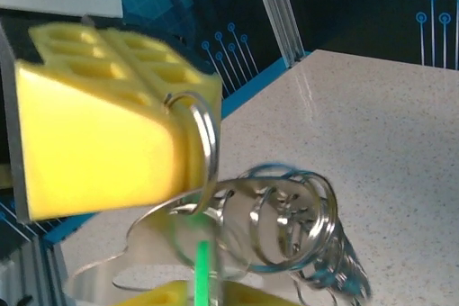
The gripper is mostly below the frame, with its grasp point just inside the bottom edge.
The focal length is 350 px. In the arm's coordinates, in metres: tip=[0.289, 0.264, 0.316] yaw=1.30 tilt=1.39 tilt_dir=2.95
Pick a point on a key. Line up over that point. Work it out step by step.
Key: pixel (202, 283)
Where the gripper would land: (204, 299)
Offset right in the picture ≈ 0.008 m
Offset up in the picture ≈ -0.009 m (measured in the arm's xy plane; from this camera angle, the point appears above the landing spot)
Picture right, in the arm's axes = (cos(yaw), sin(yaw)) = (cos(1.30), sin(1.30)) = (0.267, 0.964)
Picture up, in the arm's axes = (-sin(yaw), cos(yaw)) = (-0.964, 0.267)
Move = offset right × picture right + offset up × picture up = 0.008 × (0.267, 0.964) + (-0.009) × (-0.964, 0.267) = (0.011, 0.005) m
Target = tip + move = (0.289, 0.264) + (0.011, 0.005) = (0.300, 0.269) m
Length of the move = √(0.011² + 0.005²) = 0.012 m
Lined up to begin with (within 0.02 m)? 0.012 < 0.02, so yes
